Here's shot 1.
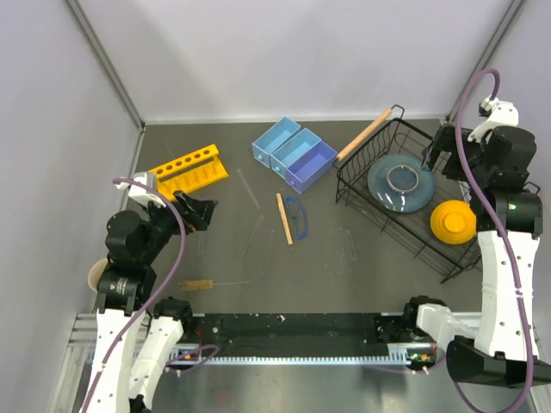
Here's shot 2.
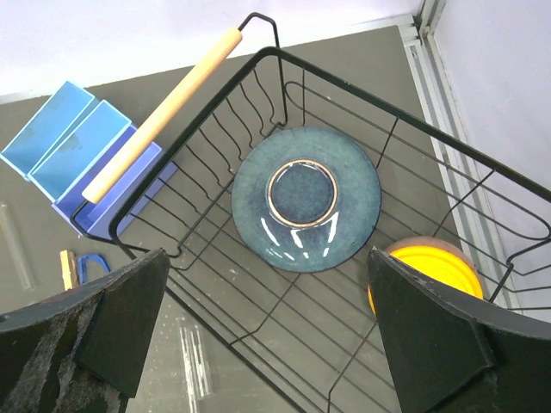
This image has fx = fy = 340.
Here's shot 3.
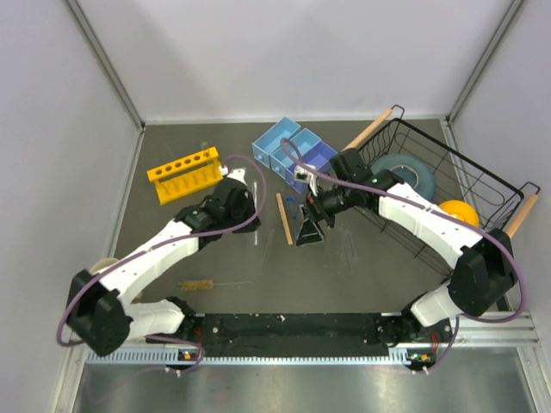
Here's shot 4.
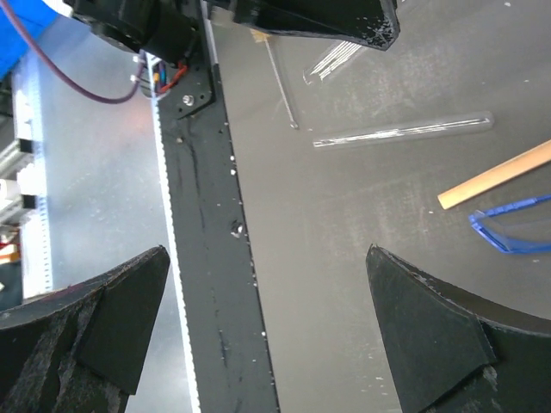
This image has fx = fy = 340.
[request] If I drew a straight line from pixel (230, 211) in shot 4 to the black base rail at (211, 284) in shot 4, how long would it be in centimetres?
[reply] 9
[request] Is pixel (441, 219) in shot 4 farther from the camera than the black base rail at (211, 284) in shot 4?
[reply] no
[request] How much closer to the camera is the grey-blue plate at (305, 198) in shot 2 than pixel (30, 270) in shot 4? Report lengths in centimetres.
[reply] 22
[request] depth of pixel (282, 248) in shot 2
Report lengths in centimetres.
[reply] 46
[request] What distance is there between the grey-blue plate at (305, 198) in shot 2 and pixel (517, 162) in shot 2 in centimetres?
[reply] 28
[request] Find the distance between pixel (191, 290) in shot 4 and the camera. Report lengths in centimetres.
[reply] 42
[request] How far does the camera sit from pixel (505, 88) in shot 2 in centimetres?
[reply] 44
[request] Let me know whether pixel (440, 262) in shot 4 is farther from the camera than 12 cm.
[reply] yes
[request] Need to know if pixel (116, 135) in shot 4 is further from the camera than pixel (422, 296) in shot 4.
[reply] yes
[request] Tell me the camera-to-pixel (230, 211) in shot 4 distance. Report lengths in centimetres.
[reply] 40
